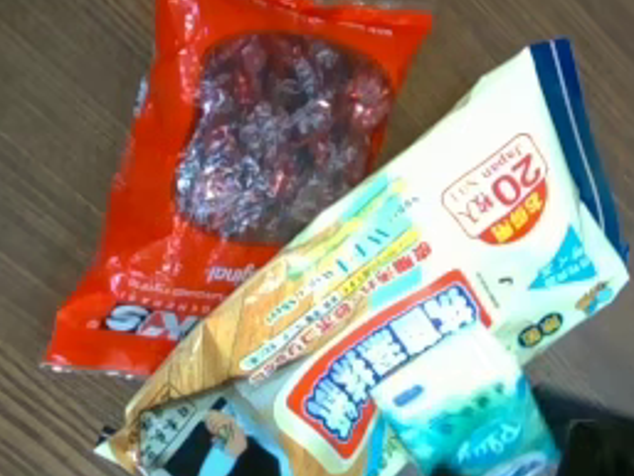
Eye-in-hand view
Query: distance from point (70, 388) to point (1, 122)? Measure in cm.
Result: Around 11.0 cm.
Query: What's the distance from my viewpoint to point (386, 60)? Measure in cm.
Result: Around 29.7 cm.
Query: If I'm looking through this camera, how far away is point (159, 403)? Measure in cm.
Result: Around 28.1 cm.
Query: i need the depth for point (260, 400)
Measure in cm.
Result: Around 29.7 cm.
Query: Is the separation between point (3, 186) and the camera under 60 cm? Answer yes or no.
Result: Yes.
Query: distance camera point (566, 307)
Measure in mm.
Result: Around 343 mm.
